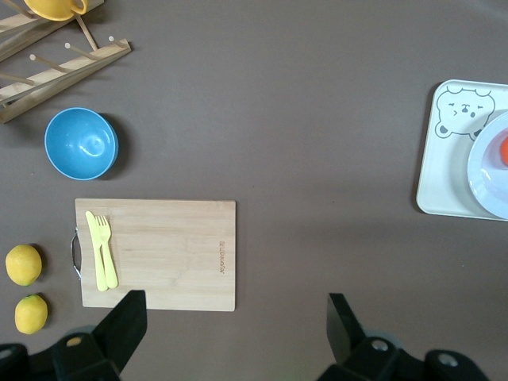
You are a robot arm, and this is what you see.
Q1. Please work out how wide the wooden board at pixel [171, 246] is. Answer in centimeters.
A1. 32 cm

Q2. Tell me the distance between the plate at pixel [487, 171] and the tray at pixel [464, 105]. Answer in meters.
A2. 0.14 m

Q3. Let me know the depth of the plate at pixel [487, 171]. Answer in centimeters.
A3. 62 cm

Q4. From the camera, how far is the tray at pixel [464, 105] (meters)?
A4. 0.60 m

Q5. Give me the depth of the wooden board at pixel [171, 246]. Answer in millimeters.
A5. 637 mm

